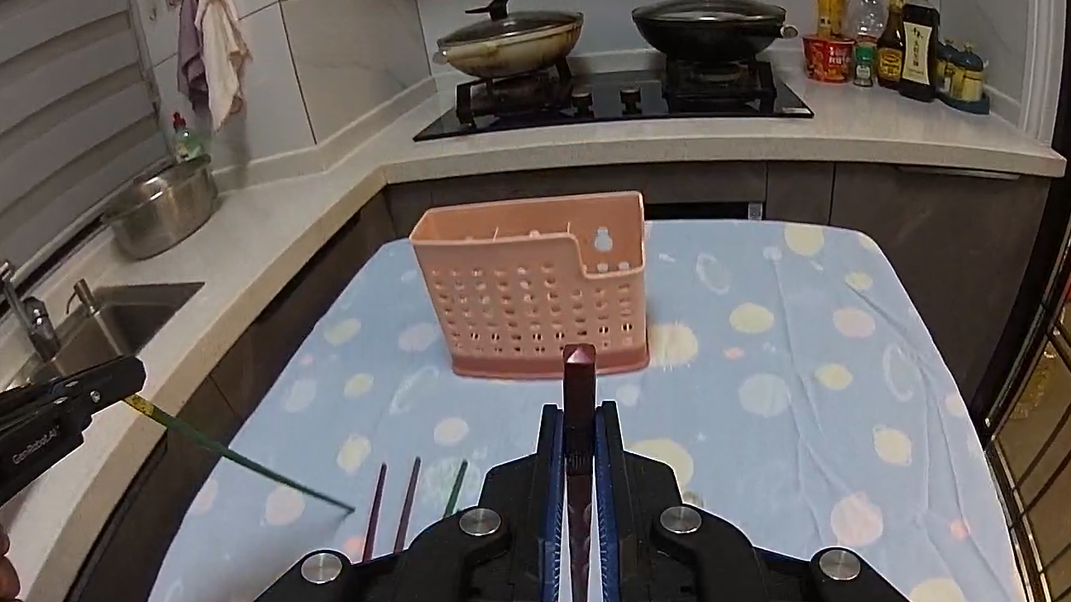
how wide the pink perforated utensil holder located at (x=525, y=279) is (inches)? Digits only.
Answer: 7.1
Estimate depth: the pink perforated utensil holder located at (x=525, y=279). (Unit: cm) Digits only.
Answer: 40.1
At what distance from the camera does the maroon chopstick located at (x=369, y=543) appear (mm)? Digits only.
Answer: 331
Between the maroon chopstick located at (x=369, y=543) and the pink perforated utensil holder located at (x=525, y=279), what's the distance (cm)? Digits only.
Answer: 24.2
